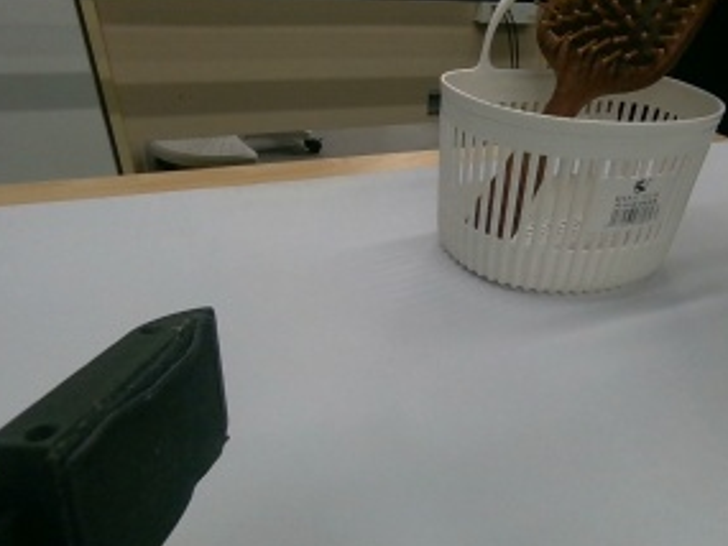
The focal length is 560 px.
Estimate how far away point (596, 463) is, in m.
0.216
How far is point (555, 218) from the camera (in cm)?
28.7
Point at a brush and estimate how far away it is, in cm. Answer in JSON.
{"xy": [601, 39], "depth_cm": 29.4}
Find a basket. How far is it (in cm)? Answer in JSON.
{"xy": [581, 179], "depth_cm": 27.3}
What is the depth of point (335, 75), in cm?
142.2
